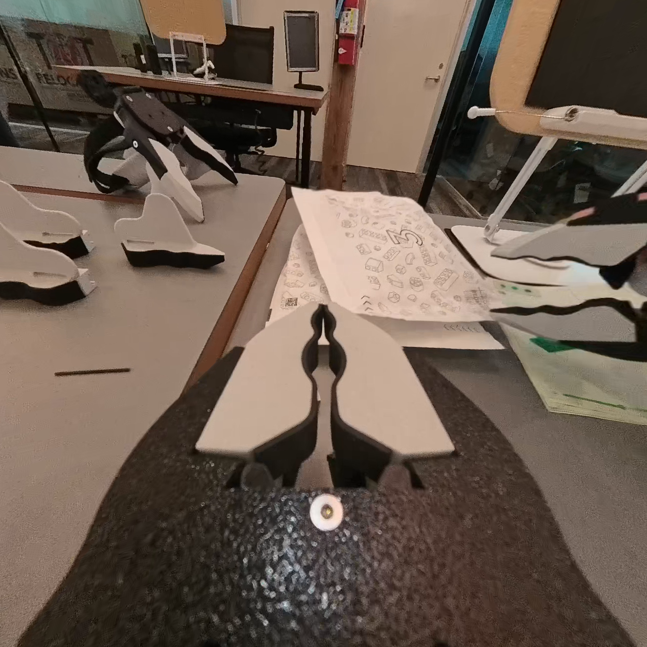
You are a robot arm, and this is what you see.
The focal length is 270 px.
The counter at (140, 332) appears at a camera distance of 19 centimeters.
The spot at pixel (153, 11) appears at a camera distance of 116 centimeters.
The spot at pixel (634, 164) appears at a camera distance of 251 centimeters.
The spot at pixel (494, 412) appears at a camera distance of 20 centimeters.
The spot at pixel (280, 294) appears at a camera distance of 26 centimeters.
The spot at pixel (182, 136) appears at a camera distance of 35 centimeters.
